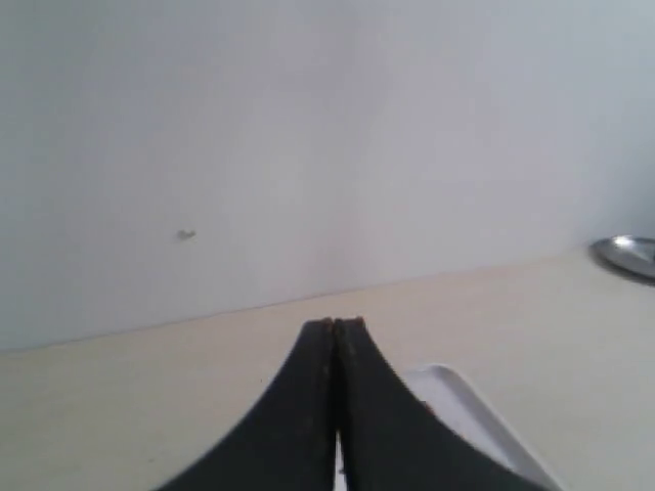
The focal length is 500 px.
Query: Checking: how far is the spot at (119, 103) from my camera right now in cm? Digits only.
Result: 54.2
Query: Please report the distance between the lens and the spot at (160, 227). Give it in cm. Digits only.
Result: 62.0
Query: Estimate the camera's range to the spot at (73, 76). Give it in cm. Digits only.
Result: 51.4
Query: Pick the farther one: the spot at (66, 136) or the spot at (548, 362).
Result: spot at (548, 362)
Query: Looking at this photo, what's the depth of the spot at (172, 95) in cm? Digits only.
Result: 55.8
